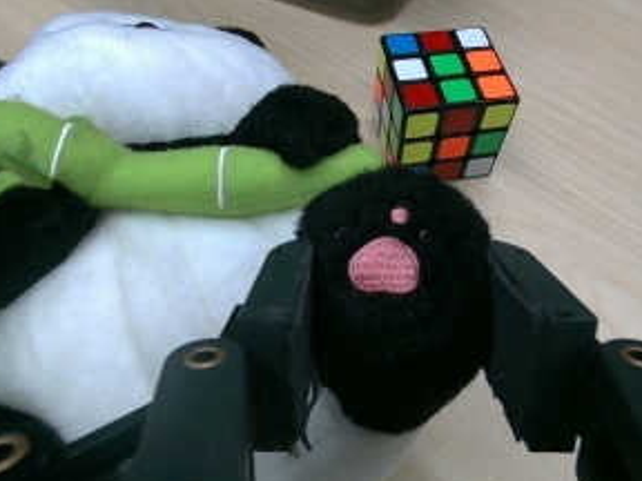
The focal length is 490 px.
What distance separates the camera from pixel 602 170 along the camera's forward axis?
26.6 centimetres

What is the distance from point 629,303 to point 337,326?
0.648 ft

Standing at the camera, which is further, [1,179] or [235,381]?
[1,179]

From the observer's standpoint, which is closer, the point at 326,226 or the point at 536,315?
the point at 536,315

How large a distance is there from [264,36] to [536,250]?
0.754ft

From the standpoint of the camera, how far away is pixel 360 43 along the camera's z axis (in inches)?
13.01

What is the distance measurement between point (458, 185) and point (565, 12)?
19.5cm

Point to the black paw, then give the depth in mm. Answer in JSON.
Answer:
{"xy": [395, 297], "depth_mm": 88}

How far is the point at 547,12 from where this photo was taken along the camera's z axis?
13.67 inches

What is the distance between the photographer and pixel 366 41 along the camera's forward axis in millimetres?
332

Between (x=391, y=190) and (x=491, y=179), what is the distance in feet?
0.623

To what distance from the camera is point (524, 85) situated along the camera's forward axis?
1.003ft

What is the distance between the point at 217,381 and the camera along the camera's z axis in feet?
0.205

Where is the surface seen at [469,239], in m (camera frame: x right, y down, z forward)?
(0.028, 0.000, 0.091)

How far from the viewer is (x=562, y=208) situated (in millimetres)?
253

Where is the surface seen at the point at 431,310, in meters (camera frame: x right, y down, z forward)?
(0.020, 0.013, 0.086)

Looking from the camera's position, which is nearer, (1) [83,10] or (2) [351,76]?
(2) [351,76]

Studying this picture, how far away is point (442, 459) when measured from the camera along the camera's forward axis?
19.0cm
